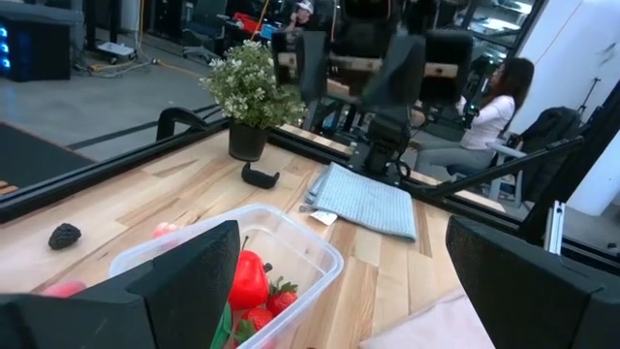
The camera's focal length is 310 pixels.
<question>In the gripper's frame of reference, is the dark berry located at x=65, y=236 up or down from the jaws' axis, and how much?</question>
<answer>down by 4.3in</answer>
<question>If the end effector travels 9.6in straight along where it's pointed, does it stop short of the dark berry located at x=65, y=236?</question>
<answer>no</answer>
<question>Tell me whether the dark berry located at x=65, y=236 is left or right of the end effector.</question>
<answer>left</answer>
